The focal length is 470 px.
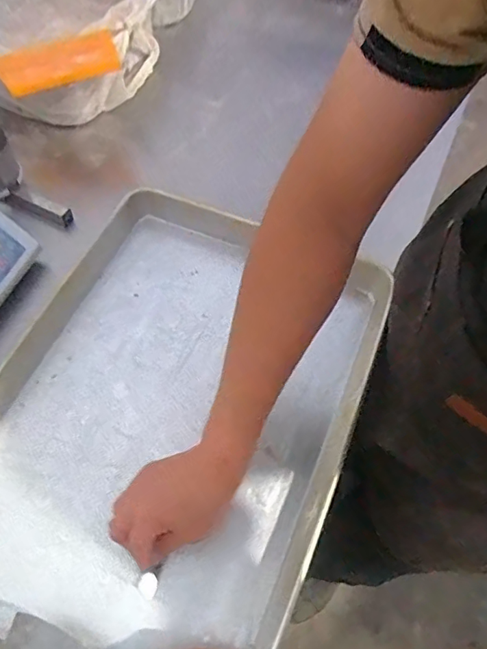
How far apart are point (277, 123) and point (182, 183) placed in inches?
8.21

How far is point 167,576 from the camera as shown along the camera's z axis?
1.510ft

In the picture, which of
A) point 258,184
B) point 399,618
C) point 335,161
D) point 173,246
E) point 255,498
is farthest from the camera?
point 399,618

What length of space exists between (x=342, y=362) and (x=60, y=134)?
0.610 metres

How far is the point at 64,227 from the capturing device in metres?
0.717

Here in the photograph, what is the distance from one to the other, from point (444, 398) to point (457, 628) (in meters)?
1.079

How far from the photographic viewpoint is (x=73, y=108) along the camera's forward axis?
2.694ft

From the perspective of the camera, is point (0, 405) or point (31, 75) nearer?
point (0, 405)

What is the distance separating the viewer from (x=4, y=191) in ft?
2.326

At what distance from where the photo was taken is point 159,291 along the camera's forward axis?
66.5cm

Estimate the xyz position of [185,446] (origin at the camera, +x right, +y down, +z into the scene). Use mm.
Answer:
(-71, 150, 550)

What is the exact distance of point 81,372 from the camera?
582mm

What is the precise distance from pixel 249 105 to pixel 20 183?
429 millimetres

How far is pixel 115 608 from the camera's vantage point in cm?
43.8

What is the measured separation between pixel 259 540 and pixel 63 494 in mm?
228

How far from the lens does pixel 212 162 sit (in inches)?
32.23

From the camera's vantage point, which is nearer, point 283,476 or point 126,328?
point 283,476

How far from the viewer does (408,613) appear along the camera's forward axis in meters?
1.168

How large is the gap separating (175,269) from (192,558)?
0.396m

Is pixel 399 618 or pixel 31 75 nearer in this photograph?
pixel 31 75

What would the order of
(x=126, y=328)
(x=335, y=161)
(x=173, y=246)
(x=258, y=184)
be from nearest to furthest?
(x=335, y=161) → (x=126, y=328) → (x=173, y=246) → (x=258, y=184)

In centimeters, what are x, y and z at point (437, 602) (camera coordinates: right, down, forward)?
(51.6, 74.4, 119.8)

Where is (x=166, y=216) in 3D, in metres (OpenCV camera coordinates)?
(-0.119, -0.160, 0.732)
